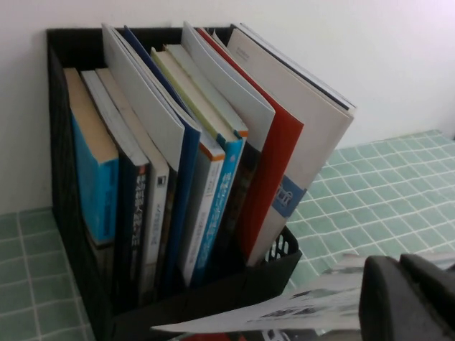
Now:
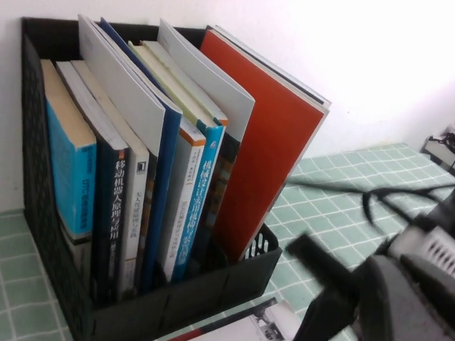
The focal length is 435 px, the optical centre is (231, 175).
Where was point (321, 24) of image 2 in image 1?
[349, 17]
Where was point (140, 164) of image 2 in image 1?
[160, 178]
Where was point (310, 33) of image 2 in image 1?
[338, 27]
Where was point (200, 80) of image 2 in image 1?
[221, 89]
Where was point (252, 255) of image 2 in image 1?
[273, 256]
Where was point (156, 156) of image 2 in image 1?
[176, 170]
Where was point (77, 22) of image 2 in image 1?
[100, 30]
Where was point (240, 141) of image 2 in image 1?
[260, 150]
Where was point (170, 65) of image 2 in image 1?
[192, 72]
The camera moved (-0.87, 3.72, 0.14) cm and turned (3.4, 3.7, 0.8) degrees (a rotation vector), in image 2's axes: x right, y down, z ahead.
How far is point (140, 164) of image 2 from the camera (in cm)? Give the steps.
Same point in image 1: (160, 178)
Lens distortion: small
Without the rotation = (160, 178) rotated by (-3.4, -3.7, -0.8) degrees = (131, 205)
Shift in y = 205 - 164 = 41 px
Pixels from centre = 205 - 175 = 30 px
Depth = (focal length × move down - pixels from centre × move ahead) / shift = (435 × 3.72 - 30 × 0.14) / 41 = (1618.2 - 4.2) / 41 = 1614 / 41 = 39.4 cm
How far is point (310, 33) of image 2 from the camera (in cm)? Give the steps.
Same point in image 1: (338, 27)
Lens distortion: small
Without the rotation = (338, 27) rotated by (-3.4, -3.7, -0.8) degrees = (305, 56)
Shift in y = 56 - 33 = 23 px
Pixels from centre = 56 - 175 = -119 px
Depth = (focal length × move down - pixels from centre × move ahead) / shift = (435 × 3.72 - (-119) × 0.14) / 23 = (1618.2 - (-16.66)) / 23 = 1634.86 / 23 = 71.1 cm
